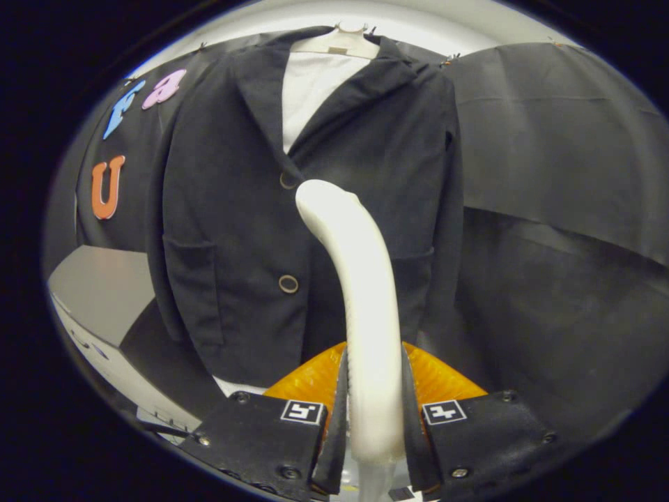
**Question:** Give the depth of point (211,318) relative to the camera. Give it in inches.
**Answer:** 9.3 inches

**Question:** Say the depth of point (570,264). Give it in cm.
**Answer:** 23.6 centimetres

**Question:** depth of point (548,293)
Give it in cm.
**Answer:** 28.0 centimetres

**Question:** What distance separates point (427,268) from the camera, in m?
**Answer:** 0.276 metres

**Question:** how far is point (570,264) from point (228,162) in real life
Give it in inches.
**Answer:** 22.1 inches

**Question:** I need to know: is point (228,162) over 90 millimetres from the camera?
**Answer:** yes

